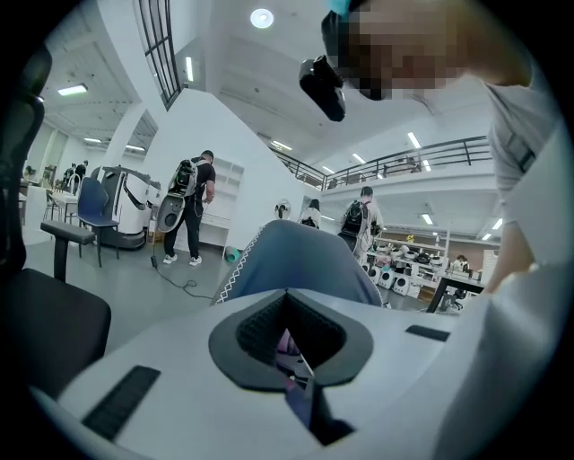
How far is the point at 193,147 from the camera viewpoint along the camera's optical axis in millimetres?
2156

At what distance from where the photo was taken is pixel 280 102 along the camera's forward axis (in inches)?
176.33

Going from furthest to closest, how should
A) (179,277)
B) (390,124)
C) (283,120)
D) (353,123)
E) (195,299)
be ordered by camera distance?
1. (283,120)
2. (353,123)
3. (390,124)
4. (179,277)
5. (195,299)

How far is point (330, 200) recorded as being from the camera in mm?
4969

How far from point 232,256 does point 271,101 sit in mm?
6159

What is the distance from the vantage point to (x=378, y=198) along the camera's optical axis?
3.361 m

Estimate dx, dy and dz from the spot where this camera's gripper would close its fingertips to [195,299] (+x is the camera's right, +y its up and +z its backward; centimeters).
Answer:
(-77.7, -59.1, -83.9)

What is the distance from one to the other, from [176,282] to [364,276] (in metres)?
1.541

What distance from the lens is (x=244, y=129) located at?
2.605m

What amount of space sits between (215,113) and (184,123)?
0.714 m

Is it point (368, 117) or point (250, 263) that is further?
point (368, 117)

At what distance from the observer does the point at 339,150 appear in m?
5.243

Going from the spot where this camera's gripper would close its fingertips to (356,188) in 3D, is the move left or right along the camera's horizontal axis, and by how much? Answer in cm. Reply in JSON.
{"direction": "right", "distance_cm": 217.7}

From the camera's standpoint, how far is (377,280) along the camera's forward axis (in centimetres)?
253.5

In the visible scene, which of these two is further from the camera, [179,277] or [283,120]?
[283,120]

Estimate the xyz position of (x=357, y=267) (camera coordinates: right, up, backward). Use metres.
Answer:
(0.196, -0.115, -0.332)

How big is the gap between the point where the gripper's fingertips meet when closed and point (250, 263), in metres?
0.100

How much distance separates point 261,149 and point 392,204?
13.398ft

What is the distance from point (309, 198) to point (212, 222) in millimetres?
4070

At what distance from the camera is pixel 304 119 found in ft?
16.777

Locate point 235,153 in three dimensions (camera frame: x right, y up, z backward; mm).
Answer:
(-1054, 1516, -2562)

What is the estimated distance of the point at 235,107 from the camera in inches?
192.43

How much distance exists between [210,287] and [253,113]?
7.195m

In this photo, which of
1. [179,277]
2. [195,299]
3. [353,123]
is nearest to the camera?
[195,299]

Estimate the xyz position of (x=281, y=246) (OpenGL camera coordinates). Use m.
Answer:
(-0.007, -0.038, -0.232)

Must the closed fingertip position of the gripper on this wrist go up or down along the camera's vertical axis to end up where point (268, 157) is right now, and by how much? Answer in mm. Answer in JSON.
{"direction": "up", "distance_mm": 1612}
